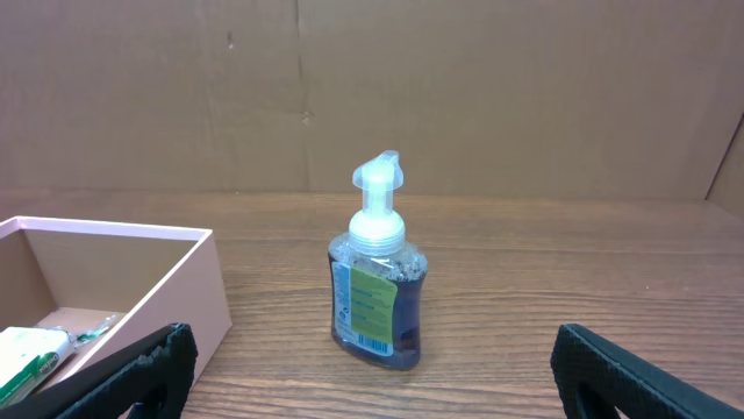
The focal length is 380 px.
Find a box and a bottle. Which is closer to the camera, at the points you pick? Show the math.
Box: pixel (86, 269), depth ≈ 34.6 cm
Bottle: pixel (378, 263), depth ≈ 27.6 cm
Comparison: 27.6 < 34.6
Closer to the camera: bottle
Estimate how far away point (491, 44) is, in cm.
53.0
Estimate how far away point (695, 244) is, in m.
0.497
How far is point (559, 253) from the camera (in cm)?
47.5
